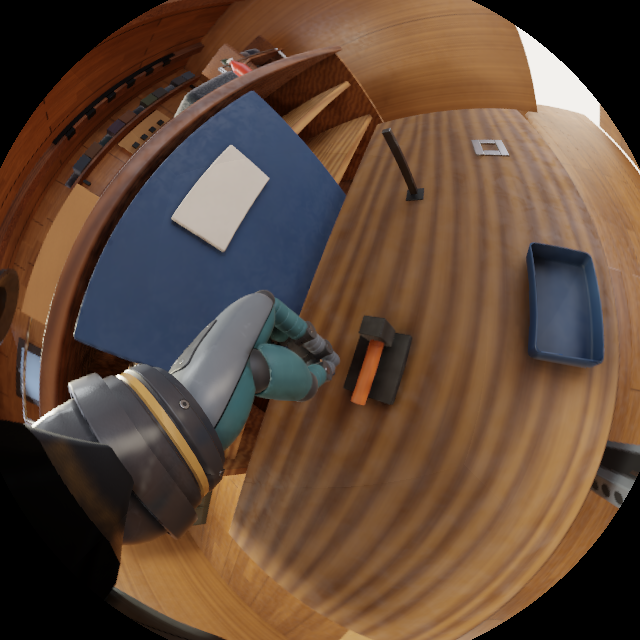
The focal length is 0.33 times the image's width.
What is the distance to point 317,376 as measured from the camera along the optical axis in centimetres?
14.4

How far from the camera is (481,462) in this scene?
16.8cm

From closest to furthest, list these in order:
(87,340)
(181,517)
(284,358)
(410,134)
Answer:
(181,517) → (284,358) → (87,340) → (410,134)

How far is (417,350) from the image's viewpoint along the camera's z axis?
0.277 m

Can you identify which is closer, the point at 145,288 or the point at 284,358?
the point at 284,358

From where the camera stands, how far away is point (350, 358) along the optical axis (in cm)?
33.5

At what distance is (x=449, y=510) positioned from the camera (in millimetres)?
159

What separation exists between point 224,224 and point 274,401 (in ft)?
1.310

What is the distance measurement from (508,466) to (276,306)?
12.69 inches

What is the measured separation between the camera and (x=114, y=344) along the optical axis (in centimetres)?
27.6

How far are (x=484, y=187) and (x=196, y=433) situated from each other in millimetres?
524

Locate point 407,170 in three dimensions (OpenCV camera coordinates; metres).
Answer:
(0.166, -0.284, 0.312)

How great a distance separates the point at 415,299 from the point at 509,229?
0.219 m

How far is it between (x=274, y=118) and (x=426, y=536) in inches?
39.53

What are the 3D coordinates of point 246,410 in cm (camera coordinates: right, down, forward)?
(-3.0, 3.7, 7.9)

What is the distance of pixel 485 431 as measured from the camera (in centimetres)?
18.2

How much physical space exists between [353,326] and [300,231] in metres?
0.400

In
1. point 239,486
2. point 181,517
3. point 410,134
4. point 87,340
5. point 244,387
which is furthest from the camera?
point 239,486

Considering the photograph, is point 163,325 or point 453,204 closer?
point 453,204

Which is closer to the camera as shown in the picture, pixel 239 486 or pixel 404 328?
pixel 404 328

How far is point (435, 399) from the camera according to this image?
9.37 inches

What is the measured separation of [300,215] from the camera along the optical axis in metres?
0.602

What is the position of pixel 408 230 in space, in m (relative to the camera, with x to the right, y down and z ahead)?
(0.166, -0.168, 0.354)
